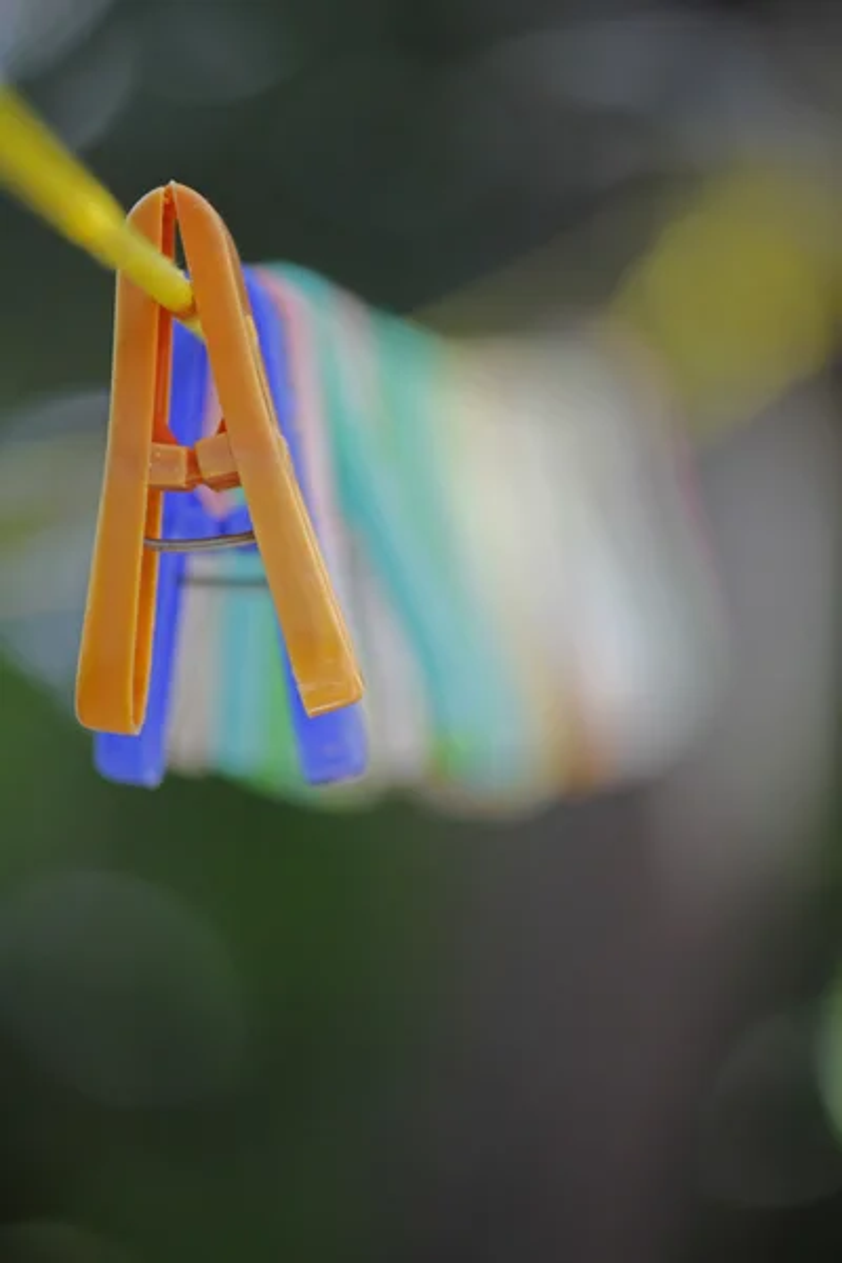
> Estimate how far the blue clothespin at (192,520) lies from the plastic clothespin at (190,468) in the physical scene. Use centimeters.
My estimate is 1.5 centimetres.
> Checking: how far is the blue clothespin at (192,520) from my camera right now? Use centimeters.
The camera is 23.7 centimetres from the blue clothespin at (192,520).
